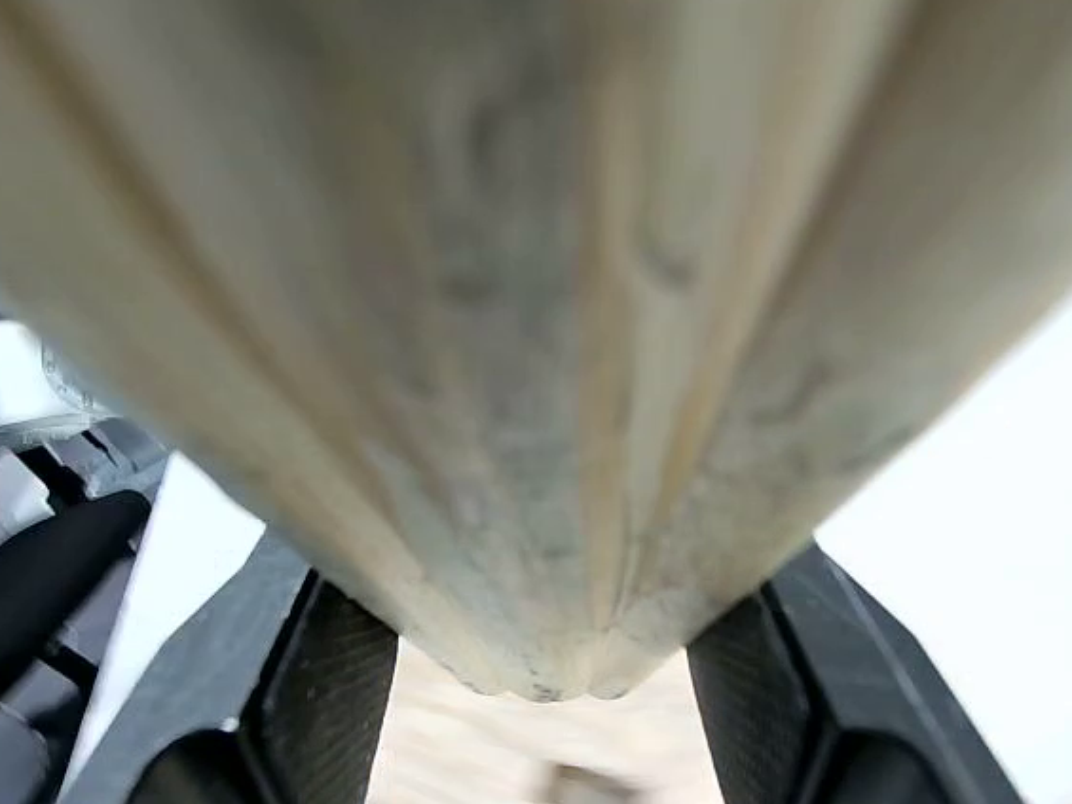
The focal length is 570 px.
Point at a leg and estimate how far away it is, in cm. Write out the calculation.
Pixel: (549, 285)
Opposite edges: (25, 321), (1040, 321)
Apparent span = 1040 − 25 = 1015 px
Physical span ≈ 6.9 cm
Depth = focal length × physical span ÷ apparent span = 570 × 6.9 ÷ 1015 = 3.9 cm
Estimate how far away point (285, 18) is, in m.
0.03
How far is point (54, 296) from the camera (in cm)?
3.7
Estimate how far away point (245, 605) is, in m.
0.06
